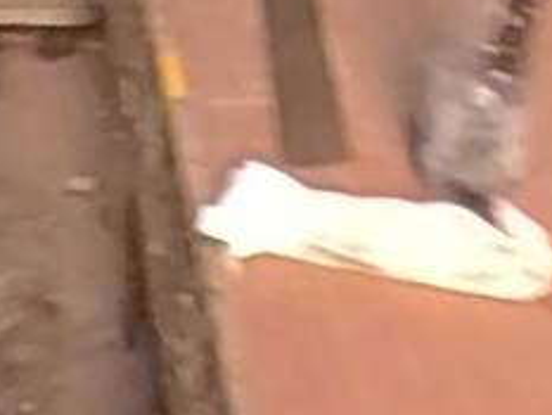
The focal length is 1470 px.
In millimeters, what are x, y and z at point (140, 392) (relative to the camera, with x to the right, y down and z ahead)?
(-189, 258, 2056)

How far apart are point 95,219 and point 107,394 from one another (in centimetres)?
36.4

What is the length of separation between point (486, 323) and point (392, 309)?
0.06 meters

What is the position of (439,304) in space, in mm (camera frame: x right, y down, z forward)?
(99, 59, 905)

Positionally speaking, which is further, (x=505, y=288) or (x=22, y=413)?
(x=22, y=413)

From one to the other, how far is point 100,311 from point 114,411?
0.16m

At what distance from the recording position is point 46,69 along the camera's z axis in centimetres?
256.8

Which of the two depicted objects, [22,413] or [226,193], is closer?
[226,193]

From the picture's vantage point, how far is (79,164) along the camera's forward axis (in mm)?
2410

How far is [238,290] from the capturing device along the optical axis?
3.009 ft

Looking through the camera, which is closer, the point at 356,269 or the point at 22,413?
the point at 356,269

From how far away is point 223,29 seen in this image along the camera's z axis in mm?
1222

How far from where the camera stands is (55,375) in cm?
204.8

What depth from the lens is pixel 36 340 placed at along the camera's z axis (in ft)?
6.83

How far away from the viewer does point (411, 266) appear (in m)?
0.92

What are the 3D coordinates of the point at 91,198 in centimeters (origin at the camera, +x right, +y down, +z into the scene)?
(-29.7, -1.5, 235.8)

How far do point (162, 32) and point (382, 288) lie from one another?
337mm

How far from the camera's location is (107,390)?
203.8 cm

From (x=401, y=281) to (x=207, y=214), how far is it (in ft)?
0.43

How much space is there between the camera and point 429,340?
0.88 m

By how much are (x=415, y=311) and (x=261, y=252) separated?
10.5 centimetres
